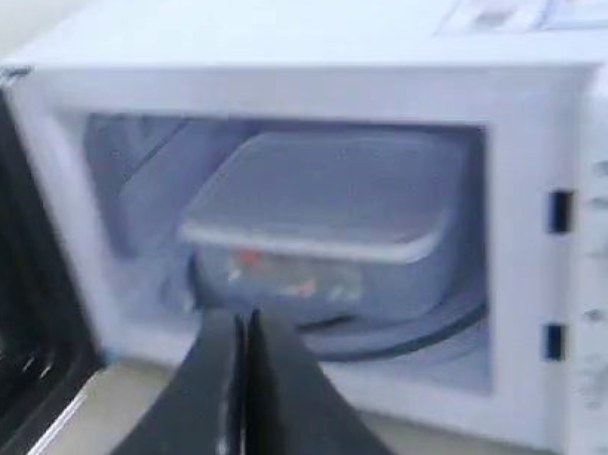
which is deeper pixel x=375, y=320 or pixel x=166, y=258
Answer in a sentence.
It's pixel x=166, y=258.
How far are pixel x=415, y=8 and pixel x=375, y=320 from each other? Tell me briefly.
Somewhere around 8.2 inches.
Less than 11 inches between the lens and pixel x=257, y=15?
no
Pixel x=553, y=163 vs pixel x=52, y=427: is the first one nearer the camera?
yes
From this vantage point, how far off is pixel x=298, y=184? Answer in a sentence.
That's 21.2 inches.
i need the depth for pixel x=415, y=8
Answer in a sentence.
That's 15.2 inches.
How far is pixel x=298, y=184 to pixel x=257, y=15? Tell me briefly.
Around 5.8 inches.
